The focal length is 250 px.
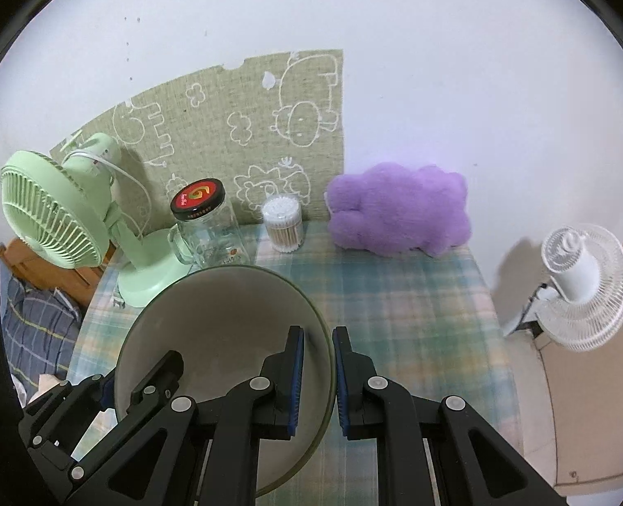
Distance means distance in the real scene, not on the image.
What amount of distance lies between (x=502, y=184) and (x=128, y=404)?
1.884 ft

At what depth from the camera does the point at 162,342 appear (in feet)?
0.424

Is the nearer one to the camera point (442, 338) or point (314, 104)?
point (442, 338)

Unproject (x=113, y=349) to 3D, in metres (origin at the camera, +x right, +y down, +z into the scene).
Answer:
(-0.324, 0.149, 0.293)

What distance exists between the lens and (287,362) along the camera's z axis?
0.088 metres

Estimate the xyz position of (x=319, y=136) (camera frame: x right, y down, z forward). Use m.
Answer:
(0.012, -0.169, 0.338)

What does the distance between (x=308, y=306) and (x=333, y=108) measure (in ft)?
0.964

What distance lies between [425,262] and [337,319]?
164 mm

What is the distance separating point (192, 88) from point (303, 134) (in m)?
0.178

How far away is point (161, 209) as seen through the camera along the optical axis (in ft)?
1.410

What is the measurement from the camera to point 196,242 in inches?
11.73

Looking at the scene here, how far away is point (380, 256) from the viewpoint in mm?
375

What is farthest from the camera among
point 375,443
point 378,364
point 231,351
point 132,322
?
point 132,322

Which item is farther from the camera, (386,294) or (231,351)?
(386,294)

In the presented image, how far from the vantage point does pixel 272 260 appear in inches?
15.23

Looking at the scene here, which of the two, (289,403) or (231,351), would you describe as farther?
(231,351)

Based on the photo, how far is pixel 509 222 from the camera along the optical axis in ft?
1.402

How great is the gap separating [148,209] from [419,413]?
53.1 cm

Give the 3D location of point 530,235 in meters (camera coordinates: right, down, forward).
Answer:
(0.534, -0.054, 0.447)

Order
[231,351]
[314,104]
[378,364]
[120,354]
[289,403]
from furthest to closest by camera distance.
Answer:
[314,104] > [378,364] > [231,351] > [120,354] > [289,403]

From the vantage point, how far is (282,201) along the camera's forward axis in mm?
367

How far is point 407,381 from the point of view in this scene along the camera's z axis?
9.78 inches

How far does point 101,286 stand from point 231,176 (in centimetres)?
35.8
